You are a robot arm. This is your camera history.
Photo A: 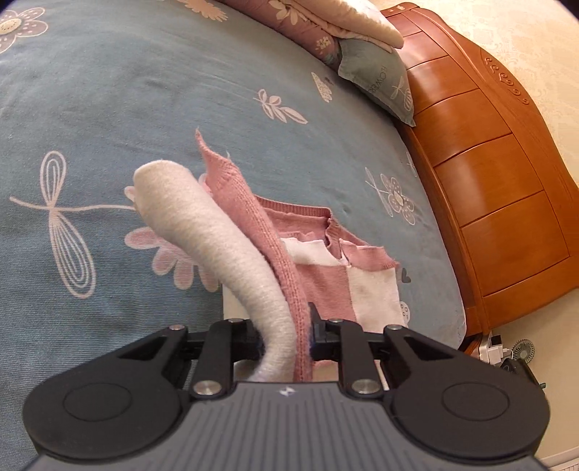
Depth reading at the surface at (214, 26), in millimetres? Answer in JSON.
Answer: {"value_mm": 446}
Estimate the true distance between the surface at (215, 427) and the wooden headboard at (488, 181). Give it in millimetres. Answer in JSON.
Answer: {"value_mm": 1078}
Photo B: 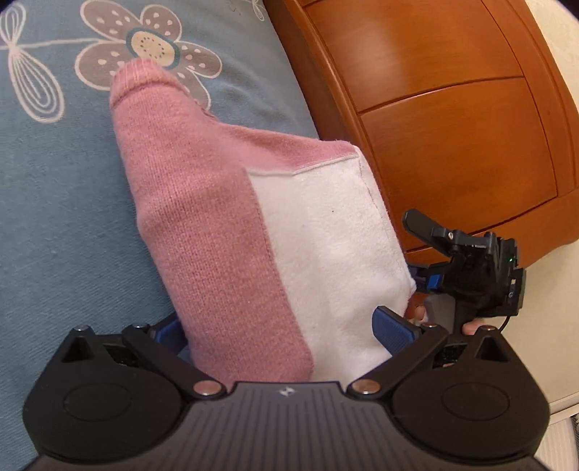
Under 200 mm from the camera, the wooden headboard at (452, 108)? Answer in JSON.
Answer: {"value": false}
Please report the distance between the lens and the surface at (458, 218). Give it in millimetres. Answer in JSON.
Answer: {"value_mm": 460}
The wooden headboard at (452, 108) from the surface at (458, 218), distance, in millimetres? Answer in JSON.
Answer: {"value_mm": 217}
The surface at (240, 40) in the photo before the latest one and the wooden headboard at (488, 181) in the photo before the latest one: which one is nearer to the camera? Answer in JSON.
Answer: {"value": "surface at (240, 40) in the photo before the latest one"}
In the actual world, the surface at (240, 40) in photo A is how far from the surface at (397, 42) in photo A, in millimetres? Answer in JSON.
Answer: {"value_mm": 689}
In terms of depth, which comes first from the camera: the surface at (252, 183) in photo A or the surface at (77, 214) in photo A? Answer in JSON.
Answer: {"value": "surface at (77, 214) in photo A"}
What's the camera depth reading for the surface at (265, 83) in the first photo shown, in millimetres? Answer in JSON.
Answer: {"value_mm": 467}
